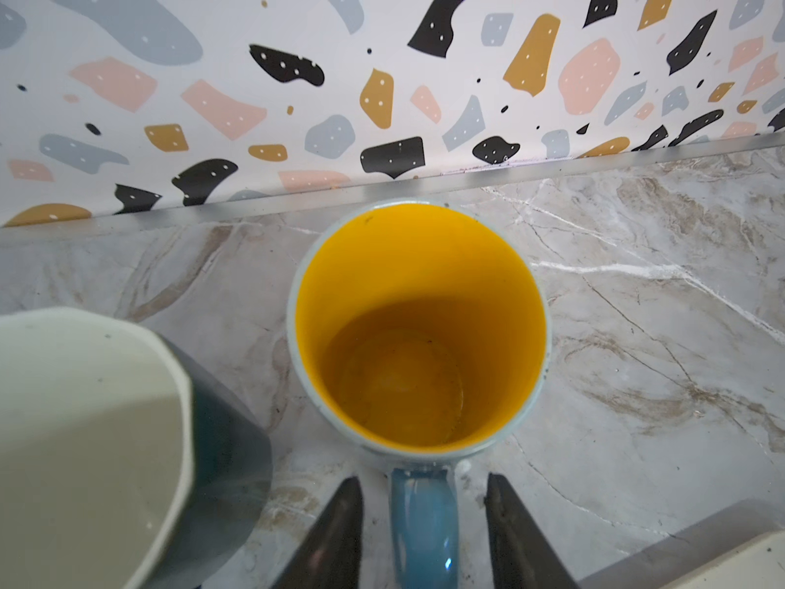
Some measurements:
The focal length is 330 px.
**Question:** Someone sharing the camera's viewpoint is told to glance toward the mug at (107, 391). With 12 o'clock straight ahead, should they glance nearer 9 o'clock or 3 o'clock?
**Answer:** 9 o'clock

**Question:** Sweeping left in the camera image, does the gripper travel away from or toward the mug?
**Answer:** toward

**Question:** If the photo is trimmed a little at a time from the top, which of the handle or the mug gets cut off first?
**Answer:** the mug

